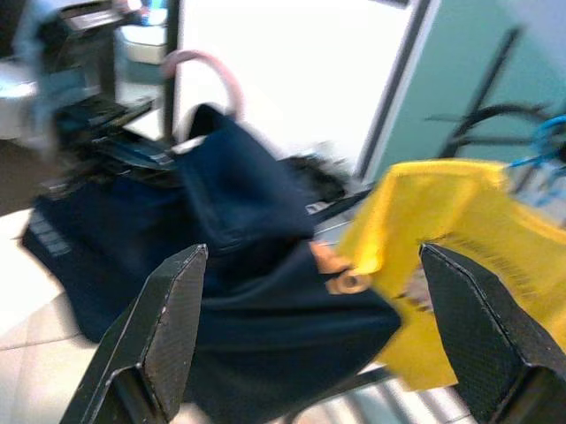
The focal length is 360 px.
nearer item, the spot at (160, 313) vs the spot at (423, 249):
spot at (160, 313)
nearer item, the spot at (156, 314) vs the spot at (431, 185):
spot at (156, 314)
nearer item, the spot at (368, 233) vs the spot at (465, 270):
spot at (465, 270)
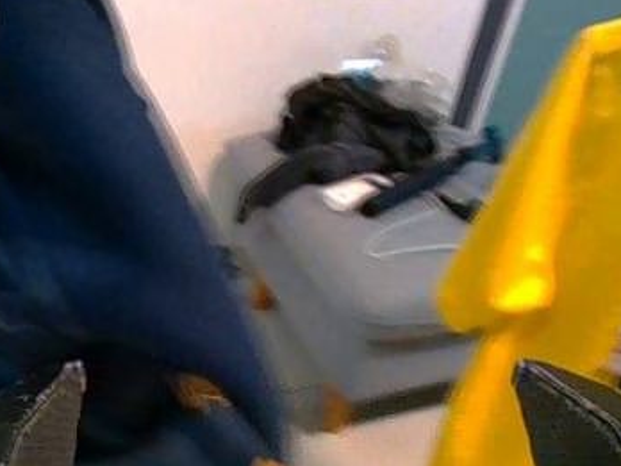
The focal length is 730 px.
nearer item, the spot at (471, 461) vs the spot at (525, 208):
spot at (525, 208)
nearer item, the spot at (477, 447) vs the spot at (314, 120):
spot at (477, 447)
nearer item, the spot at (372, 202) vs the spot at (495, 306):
spot at (495, 306)
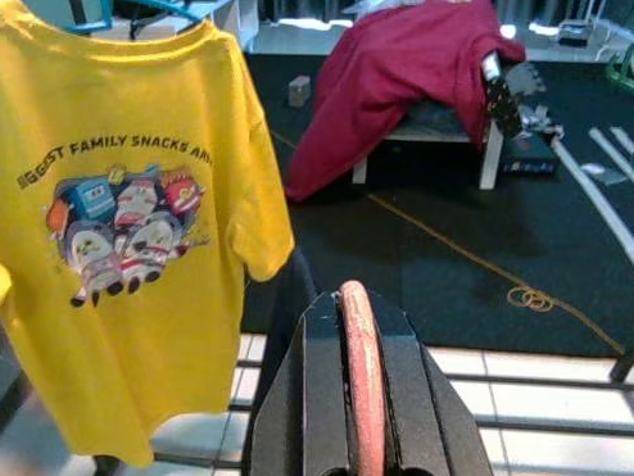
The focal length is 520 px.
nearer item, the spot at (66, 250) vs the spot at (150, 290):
spot at (66, 250)
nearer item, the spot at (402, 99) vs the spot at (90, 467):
spot at (90, 467)
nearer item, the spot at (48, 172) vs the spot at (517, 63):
spot at (48, 172)
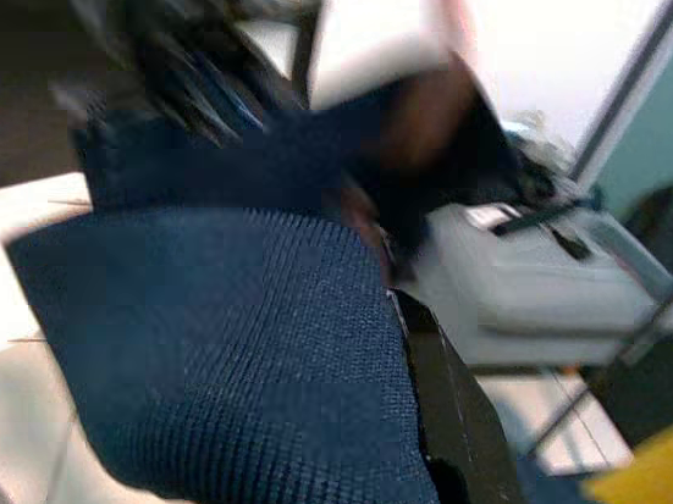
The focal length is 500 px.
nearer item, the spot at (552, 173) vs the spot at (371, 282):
spot at (371, 282)
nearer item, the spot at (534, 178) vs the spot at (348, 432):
spot at (348, 432)
